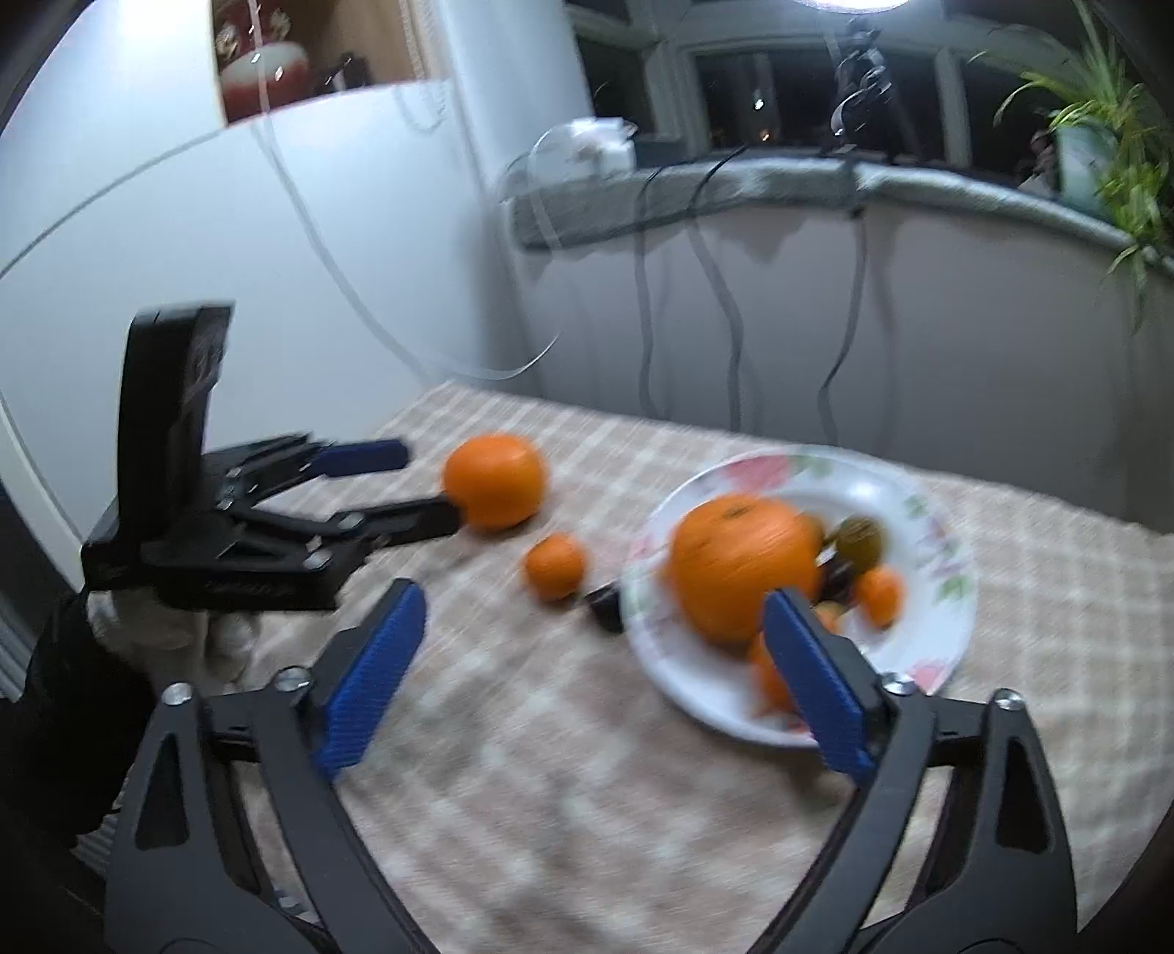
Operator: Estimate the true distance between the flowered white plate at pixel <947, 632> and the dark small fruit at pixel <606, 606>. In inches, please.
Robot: roughly 6.8 in
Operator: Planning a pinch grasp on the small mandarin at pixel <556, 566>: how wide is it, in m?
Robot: 0.038 m
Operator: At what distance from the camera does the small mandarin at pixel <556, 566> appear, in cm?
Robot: The camera is 23.9 cm from the small mandarin at pixel <556, 566>.
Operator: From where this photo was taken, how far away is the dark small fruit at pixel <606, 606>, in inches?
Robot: The depth is 8.9 in.
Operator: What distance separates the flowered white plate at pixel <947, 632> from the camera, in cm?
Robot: It's about 14.6 cm away.
